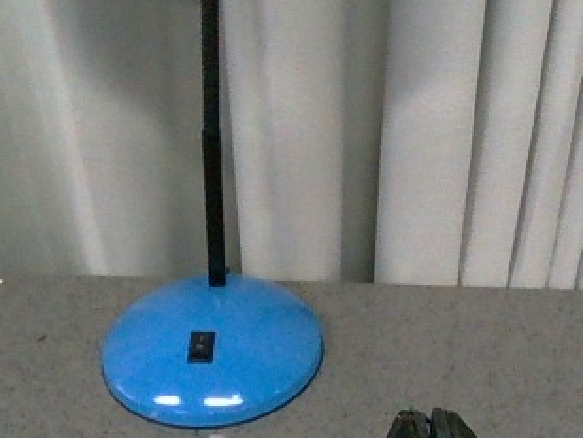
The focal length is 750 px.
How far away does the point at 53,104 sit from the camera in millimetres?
506

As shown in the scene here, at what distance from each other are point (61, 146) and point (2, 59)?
0.266 ft

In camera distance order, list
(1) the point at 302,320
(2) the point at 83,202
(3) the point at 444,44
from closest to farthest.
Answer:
(3) the point at 444,44
(1) the point at 302,320
(2) the point at 83,202

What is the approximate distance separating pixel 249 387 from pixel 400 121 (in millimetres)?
195

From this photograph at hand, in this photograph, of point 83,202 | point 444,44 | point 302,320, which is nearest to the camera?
point 444,44

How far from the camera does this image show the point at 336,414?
1.431 ft

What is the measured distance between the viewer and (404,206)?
1.705 ft

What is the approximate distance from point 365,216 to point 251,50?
0.16m

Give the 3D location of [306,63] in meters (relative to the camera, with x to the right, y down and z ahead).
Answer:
(0.010, -0.095, 0.470)

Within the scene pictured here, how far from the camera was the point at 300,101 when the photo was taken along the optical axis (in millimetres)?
483

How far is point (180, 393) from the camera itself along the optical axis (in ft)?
1.42

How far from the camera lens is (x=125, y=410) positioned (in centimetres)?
44.4

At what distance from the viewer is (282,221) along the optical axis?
53.1 centimetres

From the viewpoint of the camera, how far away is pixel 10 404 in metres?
0.45

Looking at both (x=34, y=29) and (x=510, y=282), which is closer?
(x=34, y=29)

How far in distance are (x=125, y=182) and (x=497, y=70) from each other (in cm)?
26.5

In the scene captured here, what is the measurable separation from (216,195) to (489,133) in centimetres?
17.8

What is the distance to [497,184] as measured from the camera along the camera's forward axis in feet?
1.63

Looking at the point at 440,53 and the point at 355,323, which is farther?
the point at 355,323

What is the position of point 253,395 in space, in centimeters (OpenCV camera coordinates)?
(-2.1, 10.2, 43.2)

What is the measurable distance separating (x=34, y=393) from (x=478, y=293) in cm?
30.5

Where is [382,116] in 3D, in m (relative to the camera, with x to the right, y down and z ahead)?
(0.064, -0.071, 0.528)
